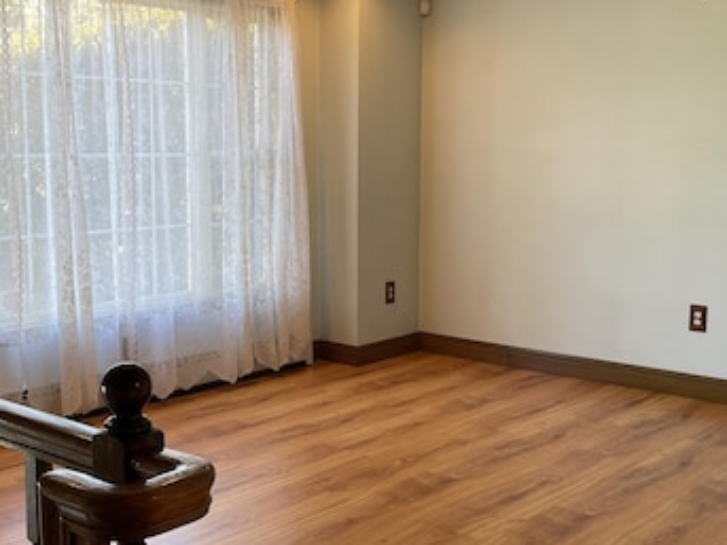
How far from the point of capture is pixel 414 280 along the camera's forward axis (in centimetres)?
593

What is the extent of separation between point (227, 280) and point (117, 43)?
53.0 inches

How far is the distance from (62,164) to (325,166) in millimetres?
1774

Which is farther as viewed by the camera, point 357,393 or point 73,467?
point 357,393

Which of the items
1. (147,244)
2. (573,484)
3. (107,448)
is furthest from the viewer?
(147,244)

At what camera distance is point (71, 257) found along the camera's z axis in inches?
167

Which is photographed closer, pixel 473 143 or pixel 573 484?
pixel 573 484

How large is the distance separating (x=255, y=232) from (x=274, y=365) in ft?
2.50

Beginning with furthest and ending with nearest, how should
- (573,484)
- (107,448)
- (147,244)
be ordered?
(147,244) → (573,484) → (107,448)

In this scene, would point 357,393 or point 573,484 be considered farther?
point 357,393

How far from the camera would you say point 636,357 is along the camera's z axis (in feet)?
16.9

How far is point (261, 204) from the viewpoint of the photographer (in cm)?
517

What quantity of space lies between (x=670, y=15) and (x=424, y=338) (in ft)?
7.53

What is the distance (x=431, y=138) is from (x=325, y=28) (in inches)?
36.2

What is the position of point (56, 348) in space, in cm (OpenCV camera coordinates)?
(-138, 34, 426)

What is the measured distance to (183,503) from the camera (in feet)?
3.74

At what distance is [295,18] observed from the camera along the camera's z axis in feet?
17.5

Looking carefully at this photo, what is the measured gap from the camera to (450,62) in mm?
5702

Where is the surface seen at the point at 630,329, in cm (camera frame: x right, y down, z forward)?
(139, 30, 515)

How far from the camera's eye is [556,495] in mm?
3600

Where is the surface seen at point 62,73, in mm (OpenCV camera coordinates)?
(-1310, -867, 4148)

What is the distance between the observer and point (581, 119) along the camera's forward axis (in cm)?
522

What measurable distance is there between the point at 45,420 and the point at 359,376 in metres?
4.07
